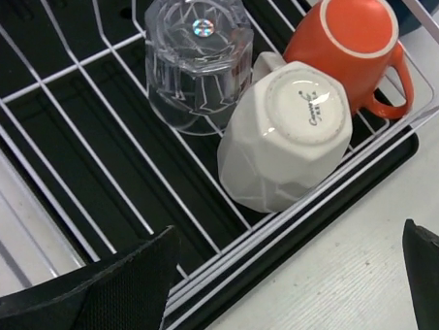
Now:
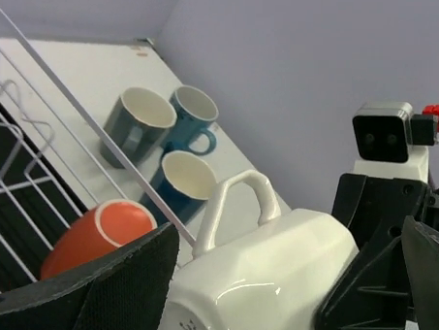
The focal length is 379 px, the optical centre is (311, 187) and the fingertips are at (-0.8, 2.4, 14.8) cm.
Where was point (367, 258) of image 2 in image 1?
out of view
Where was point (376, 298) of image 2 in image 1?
out of view
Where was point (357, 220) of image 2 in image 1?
out of view
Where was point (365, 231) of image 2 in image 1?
out of view
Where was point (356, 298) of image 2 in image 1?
out of view
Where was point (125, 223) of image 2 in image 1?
[355, 19]
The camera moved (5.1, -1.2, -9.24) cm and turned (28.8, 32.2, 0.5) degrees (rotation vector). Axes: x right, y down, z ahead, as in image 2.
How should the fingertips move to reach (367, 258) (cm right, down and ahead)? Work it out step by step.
Same point in image 1: out of view, so can't triangulate
Estimated depth: about 22.6 cm
Right of the camera = (x - centre x) * depth / focal length = (367 - 311) * 22.6 / 379 = 3.3 cm
Down from the camera = (y - centre y) * depth / focal length = (258 - 187) * 22.6 / 379 = 4.2 cm
Offset = (right, down, depth) - fingertips = (3.3, 4.2, 22.6) - (-0.8, 2.4, 14.8) = (4.1, 1.8, 7.8) cm
Between the fingers? no
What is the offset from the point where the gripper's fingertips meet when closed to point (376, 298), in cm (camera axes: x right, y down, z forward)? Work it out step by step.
Same point in image 1: out of view, so can't triangulate
Estimated depth: about 22.3 cm
Right of the camera = (x - centre x) * depth / focal length = (376 - 311) * 22.3 / 379 = 3.8 cm
Down from the camera = (y - centre y) * depth / focal length = (298 - 187) * 22.3 / 379 = 6.5 cm
Offset = (right, down, depth) - fingertips = (3.8, 6.5, 22.3) - (-0.8, 2.4, 14.8) = (4.6, 4.1, 7.5) cm
Between the fingers? no
